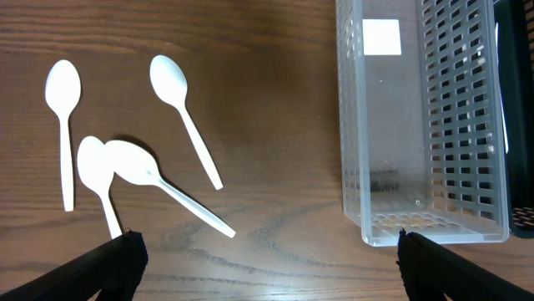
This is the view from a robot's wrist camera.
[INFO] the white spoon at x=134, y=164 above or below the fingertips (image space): above
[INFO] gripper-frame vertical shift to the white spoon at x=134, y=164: down by 0.072 m
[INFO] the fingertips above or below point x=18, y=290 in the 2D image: above
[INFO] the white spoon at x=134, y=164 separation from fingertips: 0.250 m
